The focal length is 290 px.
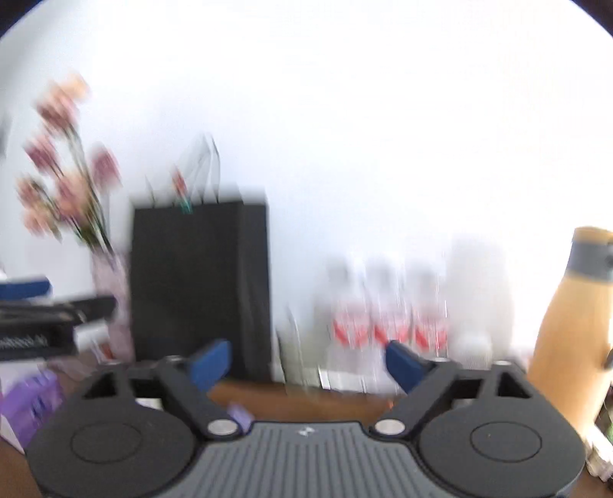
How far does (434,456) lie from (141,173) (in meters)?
0.684

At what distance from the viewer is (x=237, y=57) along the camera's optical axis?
44.1 centimetres

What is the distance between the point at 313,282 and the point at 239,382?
0.669 ft

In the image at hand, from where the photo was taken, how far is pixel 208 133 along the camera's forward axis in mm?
482

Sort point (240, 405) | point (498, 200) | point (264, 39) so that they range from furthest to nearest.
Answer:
point (264, 39)
point (498, 200)
point (240, 405)

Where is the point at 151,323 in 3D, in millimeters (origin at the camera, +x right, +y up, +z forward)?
(-277, -86, 449)

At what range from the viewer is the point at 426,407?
6.3 centimetres

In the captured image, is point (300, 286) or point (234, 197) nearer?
point (234, 197)

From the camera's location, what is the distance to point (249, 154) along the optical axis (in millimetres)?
470

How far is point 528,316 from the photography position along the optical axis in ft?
1.294

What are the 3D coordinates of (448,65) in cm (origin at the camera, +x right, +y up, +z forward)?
(24.9, 37.1, 35.6)

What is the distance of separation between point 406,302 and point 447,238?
0.125 metres

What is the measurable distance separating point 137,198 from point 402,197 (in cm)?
55.0

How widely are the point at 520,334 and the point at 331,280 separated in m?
0.365

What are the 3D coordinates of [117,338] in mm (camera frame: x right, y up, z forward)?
(-403, -133, 496)

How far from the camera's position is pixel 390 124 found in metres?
0.406

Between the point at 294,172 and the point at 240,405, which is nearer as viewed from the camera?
the point at 240,405

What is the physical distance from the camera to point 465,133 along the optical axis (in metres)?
0.376

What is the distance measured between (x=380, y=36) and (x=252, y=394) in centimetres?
63.1

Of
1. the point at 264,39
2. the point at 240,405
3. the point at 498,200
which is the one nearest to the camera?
the point at 240,405

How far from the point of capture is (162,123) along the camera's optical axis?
0.503 meters

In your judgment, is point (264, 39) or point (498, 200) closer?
point (498, 200)

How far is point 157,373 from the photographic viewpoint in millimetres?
77
